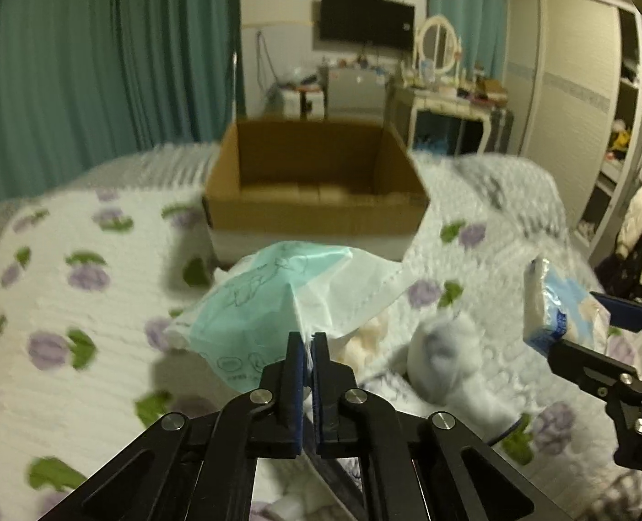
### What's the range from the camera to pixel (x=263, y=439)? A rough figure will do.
Approximately 0.06 meters.

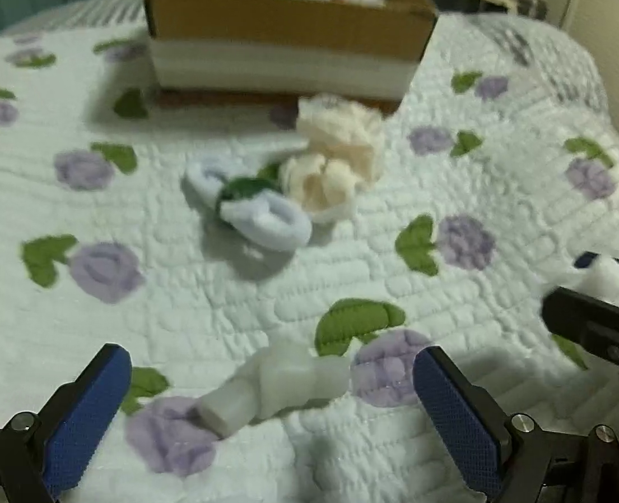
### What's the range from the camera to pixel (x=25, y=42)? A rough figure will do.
Approximately 0.25 meters.

